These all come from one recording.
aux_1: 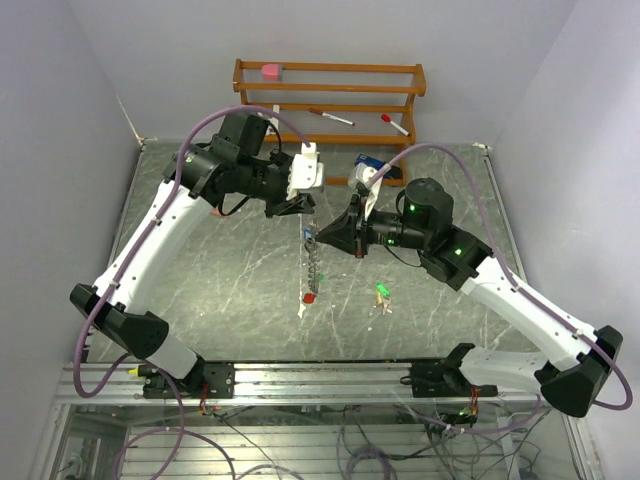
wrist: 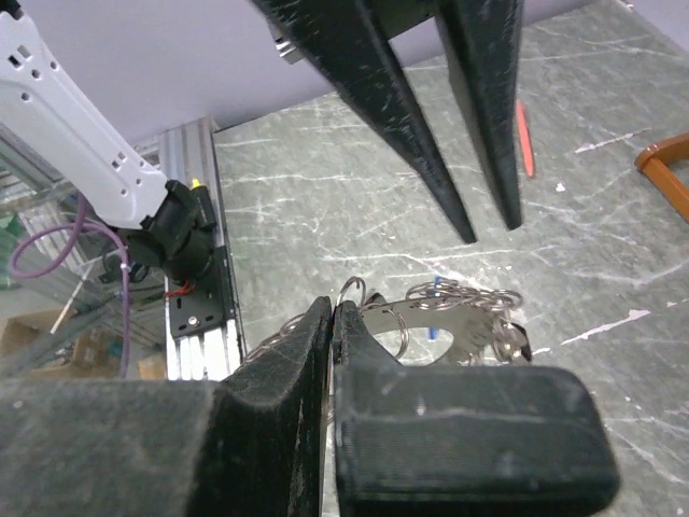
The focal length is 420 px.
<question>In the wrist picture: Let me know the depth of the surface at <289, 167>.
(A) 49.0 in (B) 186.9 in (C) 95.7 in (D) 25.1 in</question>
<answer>D</answer>
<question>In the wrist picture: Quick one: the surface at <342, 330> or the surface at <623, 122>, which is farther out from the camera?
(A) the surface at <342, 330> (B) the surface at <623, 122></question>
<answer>B</answer>
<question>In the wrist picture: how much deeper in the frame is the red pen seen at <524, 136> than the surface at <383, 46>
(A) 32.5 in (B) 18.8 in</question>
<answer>B</answer>
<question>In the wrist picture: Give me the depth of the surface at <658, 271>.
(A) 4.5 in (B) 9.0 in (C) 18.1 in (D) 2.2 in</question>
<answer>C</answer>
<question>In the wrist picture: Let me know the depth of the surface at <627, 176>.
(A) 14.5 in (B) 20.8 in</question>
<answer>B</answer>
